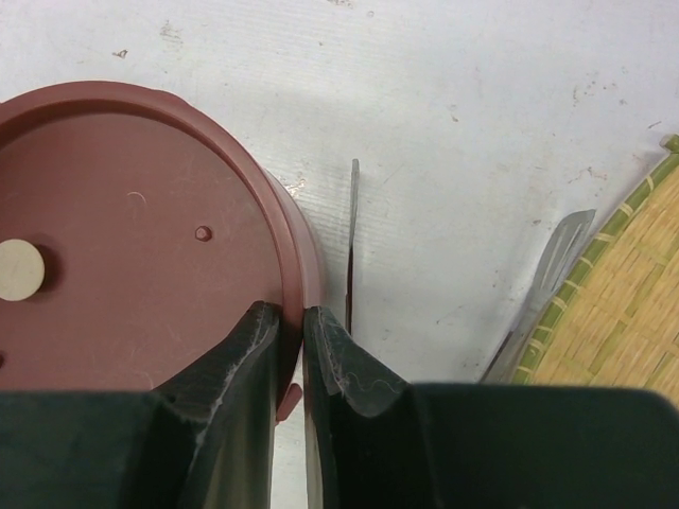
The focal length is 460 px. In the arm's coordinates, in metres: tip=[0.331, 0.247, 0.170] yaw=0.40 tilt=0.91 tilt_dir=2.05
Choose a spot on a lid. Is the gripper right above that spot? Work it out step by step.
Lid: pixel (94, 172)
Going straight down, the gripper lands at: (289, 310)
Offset right in the picture ≈ -0.069 m
Offset up in the picture ≈ 0.048 m
Picture right, in the arm's axes = (cos(yaw), sin(yaw)) = (cos(0.40), sin(0.40)) = (0.921, 0.389)
Picture up, in the arm's axes = (-sin(yaw), cos(yaw)) = (-0.389, 0.921)
Move = offset right × picture right + offset up × picture up = -0.069 × (0.921, 0.389) + 0.048 × (-0.389, 0.921) = (-0.082, 0.017) m
Goal = tip + move = (0.331, 0.247) + (-0.082, 0.017) = (0.249, 0.264) m
Length of the move = √((-0.082)² + 0.017²) = 0.084 m
Lined up (within 0.02 m)? 0.084 ≥ 0.02, so no
